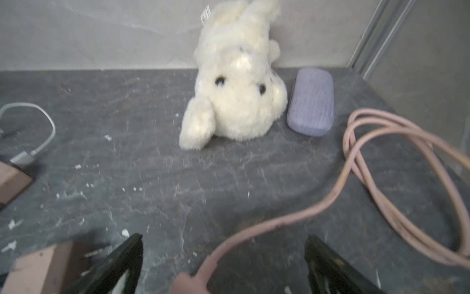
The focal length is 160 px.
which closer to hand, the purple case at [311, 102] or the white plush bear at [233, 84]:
The white plush bear.
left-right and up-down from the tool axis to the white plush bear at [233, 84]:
0.3 inches to the right and 2.5 inches up.
